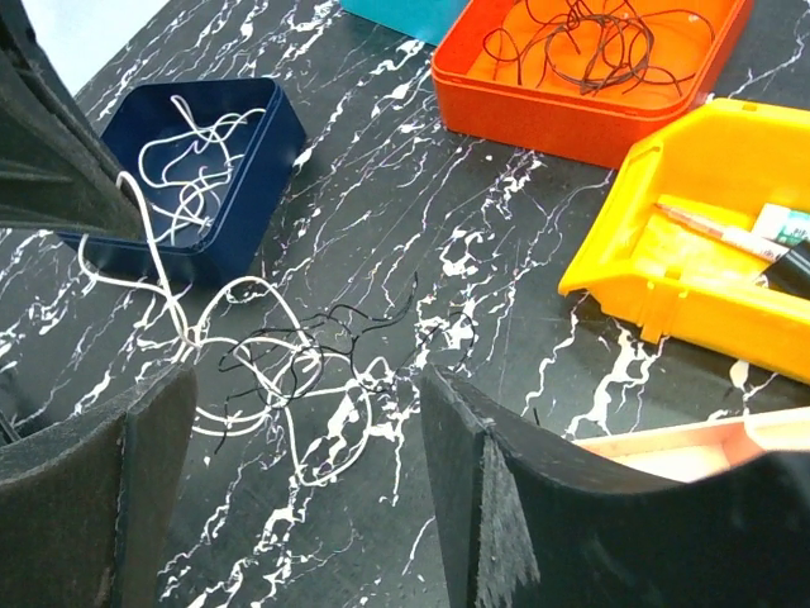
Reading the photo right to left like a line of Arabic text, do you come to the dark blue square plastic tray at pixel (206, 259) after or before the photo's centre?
after
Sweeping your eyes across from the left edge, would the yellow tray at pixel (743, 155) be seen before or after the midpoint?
after
